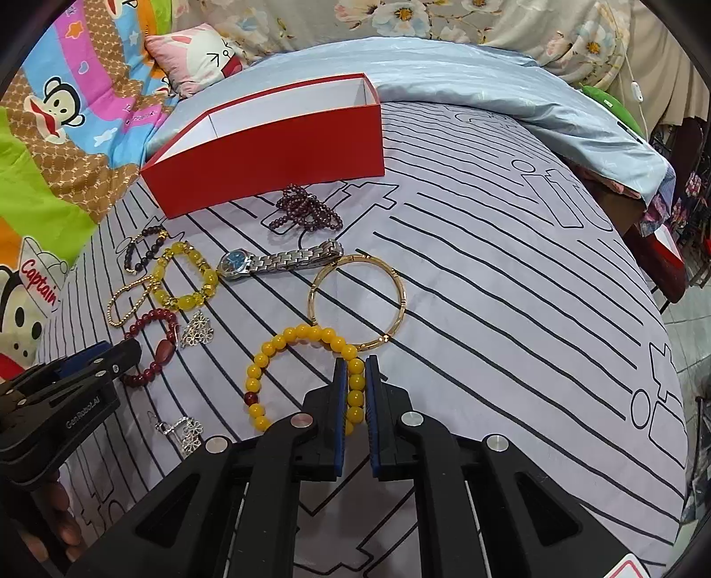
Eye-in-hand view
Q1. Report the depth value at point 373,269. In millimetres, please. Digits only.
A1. 166

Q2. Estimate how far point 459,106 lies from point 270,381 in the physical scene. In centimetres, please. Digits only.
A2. 44.3

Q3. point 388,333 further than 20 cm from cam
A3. no

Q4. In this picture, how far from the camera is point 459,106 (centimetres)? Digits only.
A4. 33.0

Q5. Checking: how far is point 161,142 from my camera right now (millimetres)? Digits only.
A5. 368

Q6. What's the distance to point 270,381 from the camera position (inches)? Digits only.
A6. 5.3

